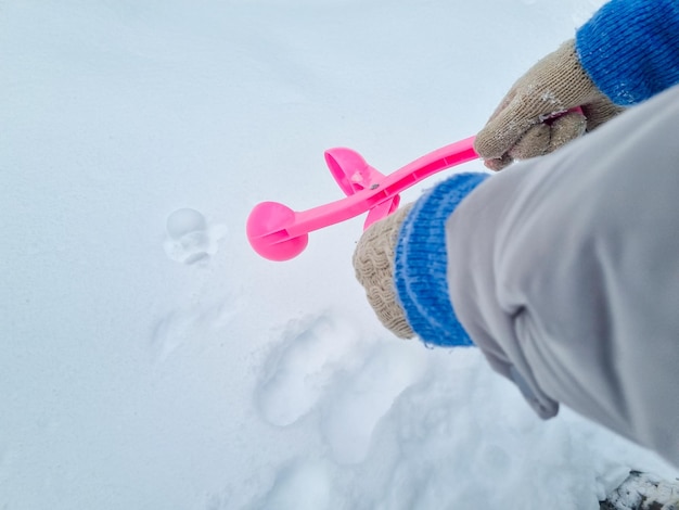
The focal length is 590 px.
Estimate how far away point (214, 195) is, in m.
0.598
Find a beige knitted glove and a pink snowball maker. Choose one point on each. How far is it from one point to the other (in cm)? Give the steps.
Beige knitted glove: at (537, 110), depth ≈ 49.6 cm
Pink snowball maker: at (360, 199), depth ≈ 55.6 cm
Gap across the image ≈ 16.1 cm
Depth gap = 55.6 − 49.6 = 6.0 cm
Distance = √(gap across the image² + depth gap²) = √(16.1² + 6.0²) = 17.2 cm
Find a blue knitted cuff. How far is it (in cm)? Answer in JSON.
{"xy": [431, 263], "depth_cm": 35.3}
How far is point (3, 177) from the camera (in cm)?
57.2
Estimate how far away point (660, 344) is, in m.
0.251
